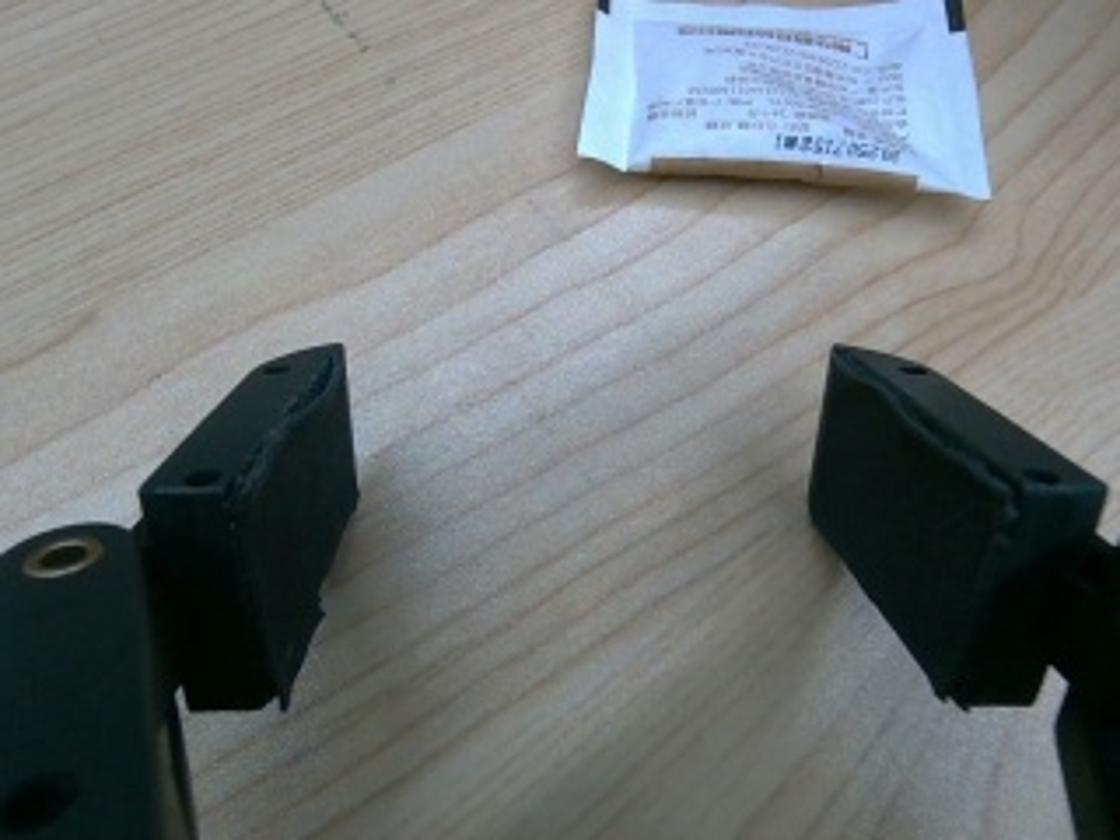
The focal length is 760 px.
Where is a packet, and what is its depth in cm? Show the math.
Pixel: (743, 92)
Opposite edges: (591, 70), (975, 100)
Apparent span = sqrt((975 - 591)^2 + (100 - 70)^2) = 385 px
Real span: about 6.7 cm
Distance from the camera = focal length * real span / apparent span = 760 * 6.7 / 385 = 13.2 cm
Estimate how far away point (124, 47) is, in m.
0.141
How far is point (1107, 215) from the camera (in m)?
0.129
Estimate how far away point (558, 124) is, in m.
0.135
